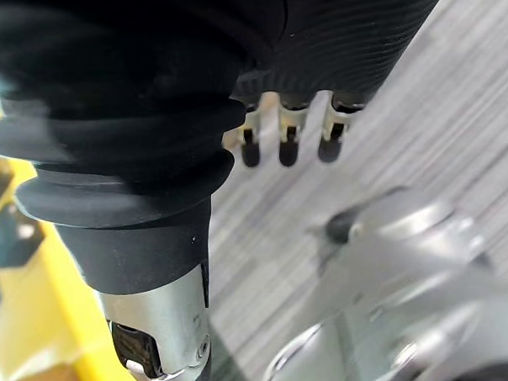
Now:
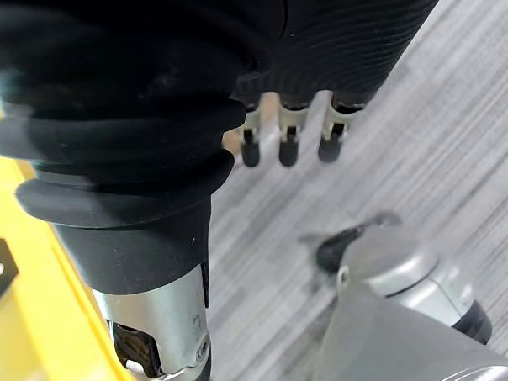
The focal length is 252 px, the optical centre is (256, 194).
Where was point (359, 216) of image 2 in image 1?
[372, 189]
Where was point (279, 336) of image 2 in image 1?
[288, 302]
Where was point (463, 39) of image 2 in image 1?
[489, 7]
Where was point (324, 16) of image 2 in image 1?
on the gripper
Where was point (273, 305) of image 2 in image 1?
[283, 274]
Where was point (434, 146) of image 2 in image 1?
[453, 120]
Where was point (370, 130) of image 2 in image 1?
[387, 103]
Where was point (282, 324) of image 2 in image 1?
[291, 291]
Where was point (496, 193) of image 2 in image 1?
out of view
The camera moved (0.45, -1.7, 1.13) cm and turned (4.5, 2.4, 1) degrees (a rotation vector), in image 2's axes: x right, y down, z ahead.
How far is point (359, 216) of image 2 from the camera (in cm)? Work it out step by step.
Same point in image 1: (372, 189)
Lens distortion: small
Corrected for the turn = (372, 189) rotated by (-4.5, -2.4, -1) degrees = (360, 207)
Shift in y = 207 - 216 = -9 px, too small to triangulate
Depth by eye ≈ 52.9 cm
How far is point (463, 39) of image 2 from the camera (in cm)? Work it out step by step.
Same point in image 1: (489, 7)
Lens distortion: too large to triangulate
Depth by eye ≈ 50.6 cm
